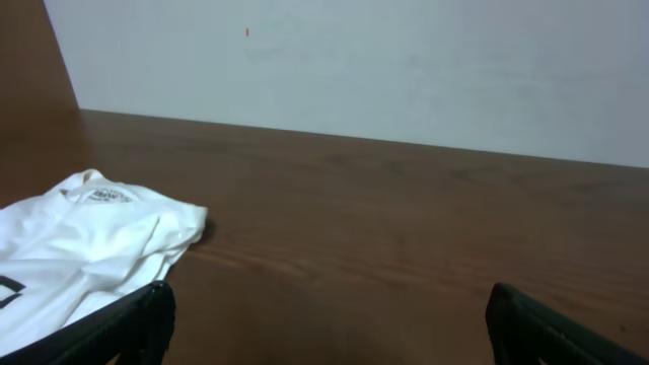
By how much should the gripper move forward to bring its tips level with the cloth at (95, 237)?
174 mm
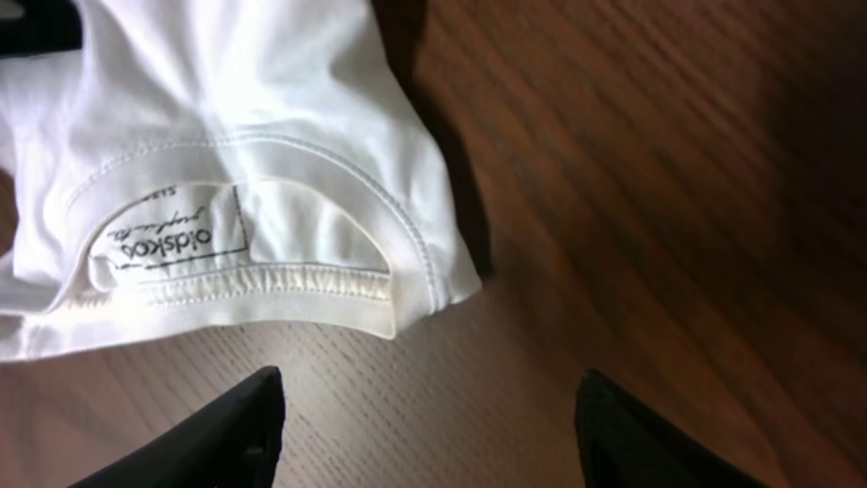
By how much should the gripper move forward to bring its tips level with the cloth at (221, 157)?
85 mm
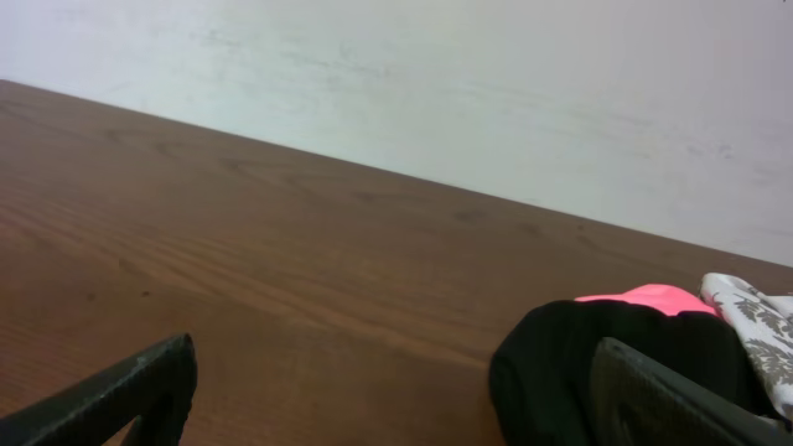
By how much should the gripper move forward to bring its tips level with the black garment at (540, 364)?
140 mm
